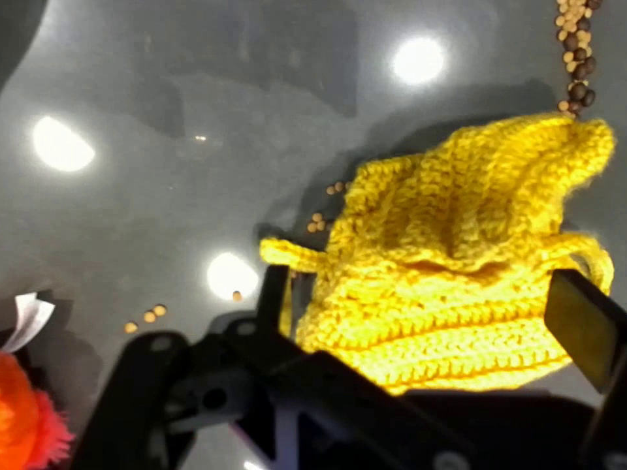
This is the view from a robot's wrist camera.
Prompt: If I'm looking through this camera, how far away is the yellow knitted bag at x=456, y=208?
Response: roughly 9.1 inches

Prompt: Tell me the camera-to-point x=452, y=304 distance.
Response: roughly 9.3 inches

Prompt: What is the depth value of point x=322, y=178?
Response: roughly 10.5 inches

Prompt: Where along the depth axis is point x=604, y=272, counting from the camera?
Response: roughly 10.7 inches

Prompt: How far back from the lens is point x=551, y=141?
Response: roughly 9.4 inches

